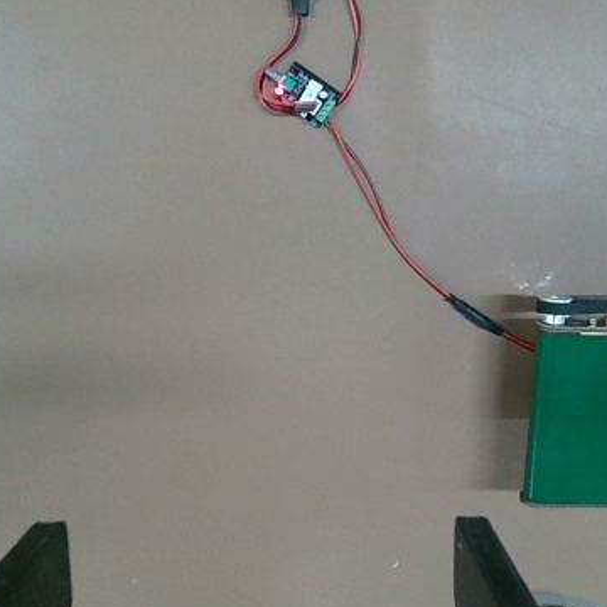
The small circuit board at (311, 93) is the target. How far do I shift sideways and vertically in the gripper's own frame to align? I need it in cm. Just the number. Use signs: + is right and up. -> [+1.3, +19.0]
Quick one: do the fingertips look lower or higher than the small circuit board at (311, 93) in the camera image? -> lower
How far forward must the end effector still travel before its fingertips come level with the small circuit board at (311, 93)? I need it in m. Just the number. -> 0.403
